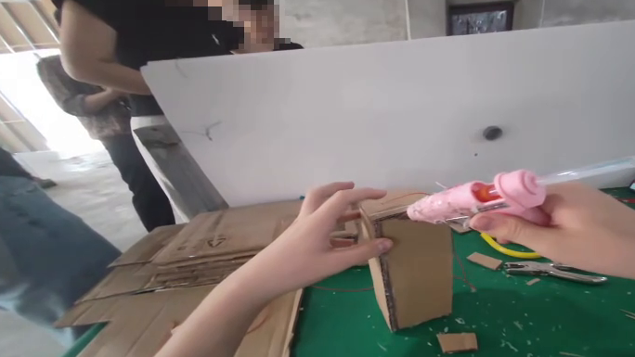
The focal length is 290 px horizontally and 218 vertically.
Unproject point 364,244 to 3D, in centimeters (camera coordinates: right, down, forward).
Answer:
(4.0, 7.5, 24.4)

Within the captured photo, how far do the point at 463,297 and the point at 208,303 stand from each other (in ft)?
0.96

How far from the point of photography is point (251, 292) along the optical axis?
0.22 metres

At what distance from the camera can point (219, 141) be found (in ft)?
1.96

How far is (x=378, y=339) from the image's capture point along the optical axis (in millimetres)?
299

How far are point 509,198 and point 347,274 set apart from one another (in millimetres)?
345

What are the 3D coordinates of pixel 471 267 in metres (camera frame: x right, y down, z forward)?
(0.225, 0.175, 0.377)

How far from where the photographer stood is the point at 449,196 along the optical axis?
181mm

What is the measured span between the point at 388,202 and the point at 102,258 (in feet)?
2.53

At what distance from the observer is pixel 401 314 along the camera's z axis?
0.29 m

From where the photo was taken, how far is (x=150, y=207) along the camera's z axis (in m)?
2.04

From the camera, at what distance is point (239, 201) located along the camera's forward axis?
66.0cm

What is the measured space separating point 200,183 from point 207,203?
0.06 metres

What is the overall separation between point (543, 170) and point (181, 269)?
2.342 feet

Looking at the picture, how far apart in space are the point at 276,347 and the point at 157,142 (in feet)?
1.69

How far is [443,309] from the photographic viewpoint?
0.30 metres

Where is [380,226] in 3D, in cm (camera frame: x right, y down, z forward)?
(5.6, 5.8, 25.5)

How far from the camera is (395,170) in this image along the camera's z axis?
1.755 ft
